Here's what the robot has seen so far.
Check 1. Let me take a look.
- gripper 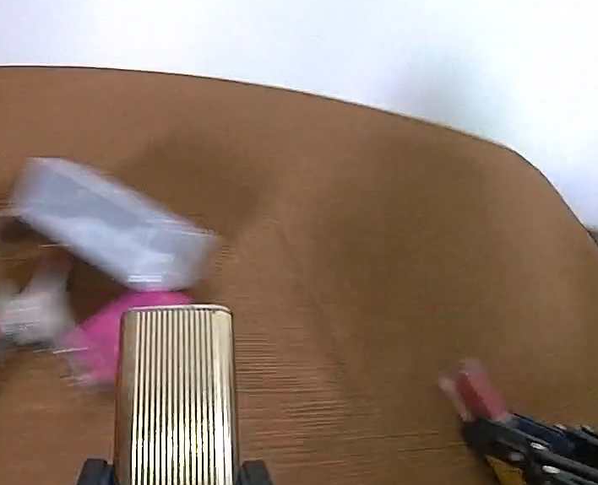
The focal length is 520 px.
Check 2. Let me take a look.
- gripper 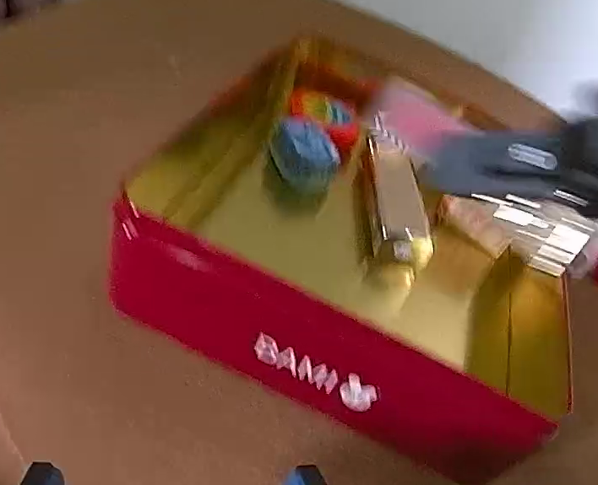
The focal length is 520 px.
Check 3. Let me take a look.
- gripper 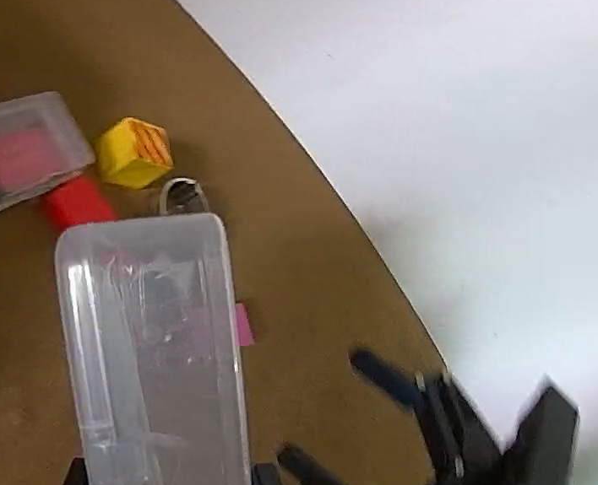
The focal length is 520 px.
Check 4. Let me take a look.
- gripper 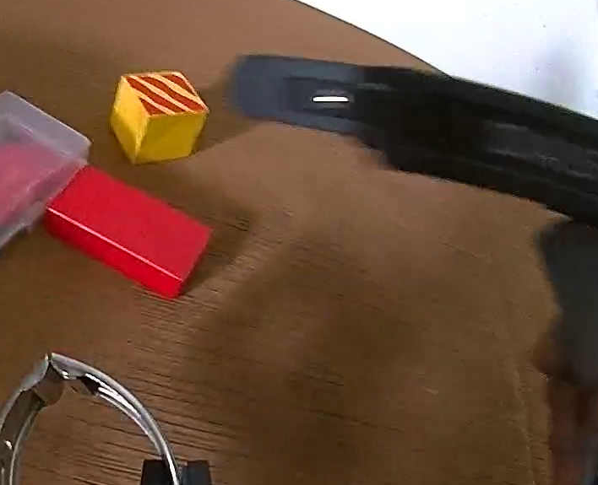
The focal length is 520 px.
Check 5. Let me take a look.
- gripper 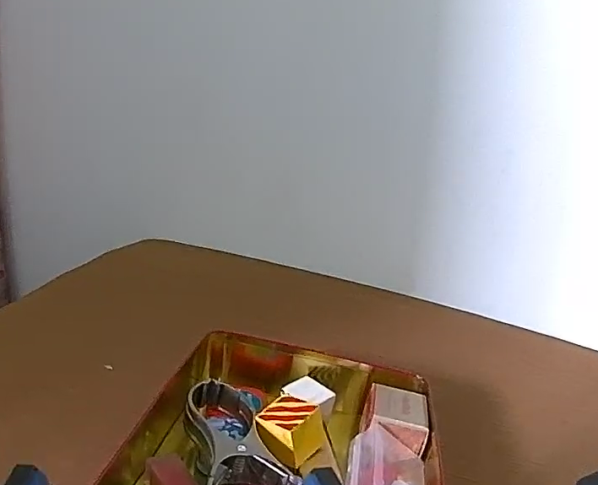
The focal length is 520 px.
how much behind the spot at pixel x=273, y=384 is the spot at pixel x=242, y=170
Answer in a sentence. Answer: It's 12.2 in deeper.
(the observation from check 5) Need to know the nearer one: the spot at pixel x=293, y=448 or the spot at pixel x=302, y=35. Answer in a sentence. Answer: The spot at pixel x=293, y=448 is nearer the lens.
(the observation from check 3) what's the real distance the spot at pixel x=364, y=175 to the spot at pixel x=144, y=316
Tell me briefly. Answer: roughly 20.7 in
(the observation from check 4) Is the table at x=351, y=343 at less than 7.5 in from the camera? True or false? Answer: False
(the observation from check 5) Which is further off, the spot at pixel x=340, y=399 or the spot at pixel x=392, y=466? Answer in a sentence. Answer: That would be the spot at pixel x=340, y=399.
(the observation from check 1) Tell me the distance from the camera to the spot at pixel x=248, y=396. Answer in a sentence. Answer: The camera is 10.7 in from the spot at pixel x=248, y=396.
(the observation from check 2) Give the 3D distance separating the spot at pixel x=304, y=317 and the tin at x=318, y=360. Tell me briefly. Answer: Somewhere around 0.8 in.
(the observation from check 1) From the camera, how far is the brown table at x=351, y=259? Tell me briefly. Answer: Roughly 15.3 in.
